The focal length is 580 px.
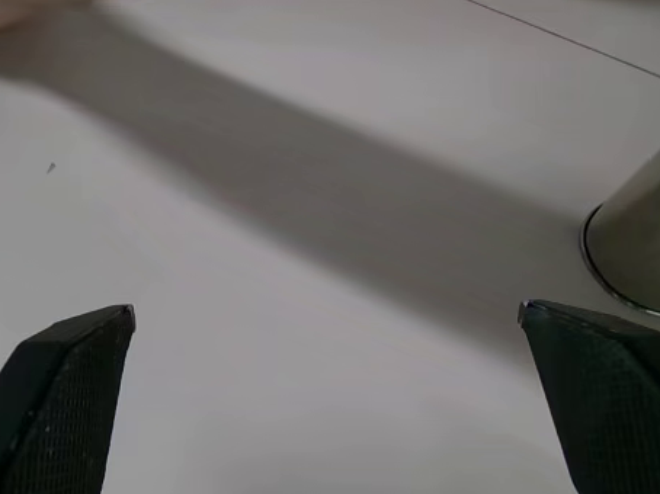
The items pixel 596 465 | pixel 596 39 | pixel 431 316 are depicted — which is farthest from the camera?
pixel 596 39

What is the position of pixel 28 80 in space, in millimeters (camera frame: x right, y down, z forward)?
(-160, -89, 292)

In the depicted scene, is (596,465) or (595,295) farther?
(595,295)

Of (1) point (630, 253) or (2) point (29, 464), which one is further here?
(1) point (630, 253)

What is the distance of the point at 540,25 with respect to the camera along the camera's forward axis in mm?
354

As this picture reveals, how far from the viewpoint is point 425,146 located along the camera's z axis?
28.7 cm

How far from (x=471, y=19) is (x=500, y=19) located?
0.69 inches

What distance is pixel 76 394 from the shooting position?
2.83 inches

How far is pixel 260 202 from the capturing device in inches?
10.18

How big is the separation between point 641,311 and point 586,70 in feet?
0.509

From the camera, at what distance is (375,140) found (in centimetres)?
28.7

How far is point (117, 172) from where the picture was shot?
0.263 m

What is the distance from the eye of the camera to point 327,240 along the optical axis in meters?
0.249

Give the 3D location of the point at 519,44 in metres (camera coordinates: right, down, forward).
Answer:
(0.107, -0.116, 0.343)

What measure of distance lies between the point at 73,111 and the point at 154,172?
6.2 centimetres

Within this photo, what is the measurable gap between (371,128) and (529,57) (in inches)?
4.41

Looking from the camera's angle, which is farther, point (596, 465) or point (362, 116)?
point (362, 116)

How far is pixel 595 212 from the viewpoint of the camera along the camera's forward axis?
267 millimetres

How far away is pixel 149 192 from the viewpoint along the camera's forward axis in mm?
257

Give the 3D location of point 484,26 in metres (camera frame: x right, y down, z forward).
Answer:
(0.090, -0.129, 0.350)

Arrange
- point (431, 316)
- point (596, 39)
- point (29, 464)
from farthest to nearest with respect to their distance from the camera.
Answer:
point (596, 39) > point (431, 316) > point (29, 464)
